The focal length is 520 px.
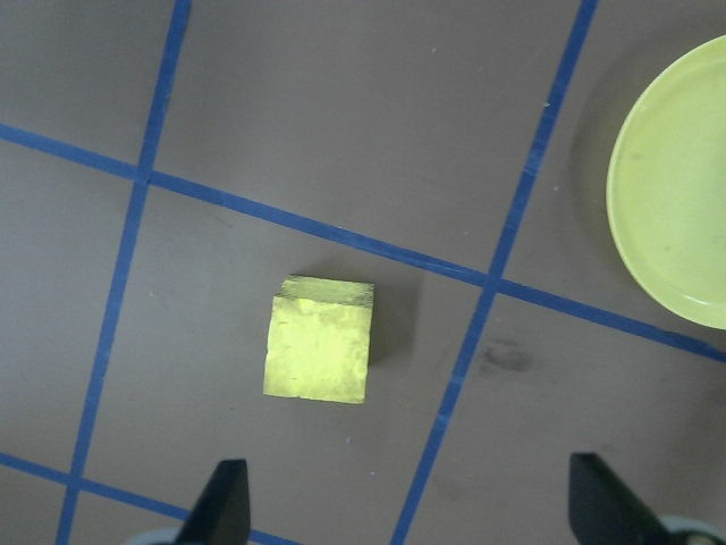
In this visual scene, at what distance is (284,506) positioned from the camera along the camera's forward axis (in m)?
0.385

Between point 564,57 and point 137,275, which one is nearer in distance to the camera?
point 564,57

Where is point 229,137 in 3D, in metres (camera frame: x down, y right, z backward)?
(-0.086, -0.089, -0.339)

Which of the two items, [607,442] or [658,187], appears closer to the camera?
[658,187]

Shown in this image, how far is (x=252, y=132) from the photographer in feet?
1.108

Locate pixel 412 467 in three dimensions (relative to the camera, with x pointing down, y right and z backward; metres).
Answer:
(0.140, 0.032, -0.375)

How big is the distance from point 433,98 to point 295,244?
129 mm

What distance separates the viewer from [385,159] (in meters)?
0.338

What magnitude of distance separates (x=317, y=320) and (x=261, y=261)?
0.258 ft

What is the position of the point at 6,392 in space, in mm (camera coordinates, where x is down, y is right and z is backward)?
(87, -260, -375)

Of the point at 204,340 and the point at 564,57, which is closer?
the point at 564,57

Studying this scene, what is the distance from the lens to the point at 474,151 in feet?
1.101

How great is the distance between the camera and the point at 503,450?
14.60 inches

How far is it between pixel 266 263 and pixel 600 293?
22.4 centimetres

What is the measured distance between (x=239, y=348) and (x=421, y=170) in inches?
6.78

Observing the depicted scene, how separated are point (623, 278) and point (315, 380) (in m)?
0.212

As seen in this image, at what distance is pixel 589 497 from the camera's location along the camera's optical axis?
13.2 centimetres

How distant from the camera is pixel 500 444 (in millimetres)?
370

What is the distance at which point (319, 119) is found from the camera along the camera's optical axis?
335mm

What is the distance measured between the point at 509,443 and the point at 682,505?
5.25 inches

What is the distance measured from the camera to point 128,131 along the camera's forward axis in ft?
1.115
